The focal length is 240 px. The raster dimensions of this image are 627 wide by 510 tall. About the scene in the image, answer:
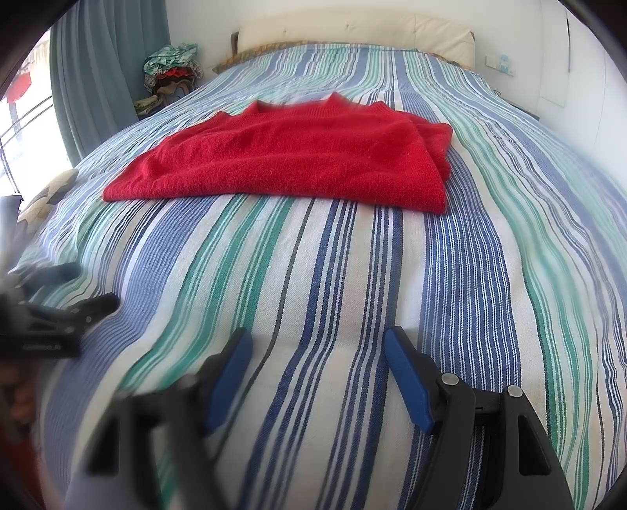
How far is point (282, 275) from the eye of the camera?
121 millimetres

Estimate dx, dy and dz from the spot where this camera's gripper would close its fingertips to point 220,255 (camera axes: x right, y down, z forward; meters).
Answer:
(-0.057, -0.046, 0.003)

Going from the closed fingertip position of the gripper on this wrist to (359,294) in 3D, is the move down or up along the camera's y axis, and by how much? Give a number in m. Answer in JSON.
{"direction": "up", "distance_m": 0.025}

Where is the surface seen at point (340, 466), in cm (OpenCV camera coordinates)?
(0.9, 7.1, 6.7)

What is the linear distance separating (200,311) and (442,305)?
11.9cm

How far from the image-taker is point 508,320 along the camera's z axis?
87 mm

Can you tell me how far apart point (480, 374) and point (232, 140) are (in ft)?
0.849

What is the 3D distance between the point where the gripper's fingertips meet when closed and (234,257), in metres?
0.065

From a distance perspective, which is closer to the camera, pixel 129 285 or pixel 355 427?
pixel 355 427

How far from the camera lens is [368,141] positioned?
182mm

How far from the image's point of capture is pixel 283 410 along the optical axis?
84mm

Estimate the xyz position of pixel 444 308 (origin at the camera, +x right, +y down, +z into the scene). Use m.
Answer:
(0.060, 0.018, 0.102)

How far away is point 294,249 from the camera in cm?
13.0

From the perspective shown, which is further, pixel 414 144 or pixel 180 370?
pixel 414 144

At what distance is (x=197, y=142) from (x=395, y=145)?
0.200m

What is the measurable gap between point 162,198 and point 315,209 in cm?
14.8

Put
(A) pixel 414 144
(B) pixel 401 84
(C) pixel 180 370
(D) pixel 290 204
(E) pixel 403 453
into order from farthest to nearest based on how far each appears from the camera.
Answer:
1. (B) pixel 401 84
2. (A) pixel 414 144
3. (D) pixel 290 204
4. (C) pixel 180 370
5. (E) pixel 403 453

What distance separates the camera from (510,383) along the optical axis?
0.069 meters

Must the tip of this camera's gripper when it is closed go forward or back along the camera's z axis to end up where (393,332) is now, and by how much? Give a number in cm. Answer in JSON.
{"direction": "back", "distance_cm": 3.5}

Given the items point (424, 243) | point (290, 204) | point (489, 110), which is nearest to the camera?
point (424, 243)

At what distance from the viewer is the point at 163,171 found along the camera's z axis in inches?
8.20

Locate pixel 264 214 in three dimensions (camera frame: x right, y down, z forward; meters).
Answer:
(-0.033, -0.036, 0.149)

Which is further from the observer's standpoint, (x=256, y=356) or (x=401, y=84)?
(x=401, y=84)

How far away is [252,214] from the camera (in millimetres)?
150

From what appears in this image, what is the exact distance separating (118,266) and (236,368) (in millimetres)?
137

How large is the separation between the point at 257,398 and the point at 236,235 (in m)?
0.093

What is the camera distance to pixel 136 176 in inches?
8.30
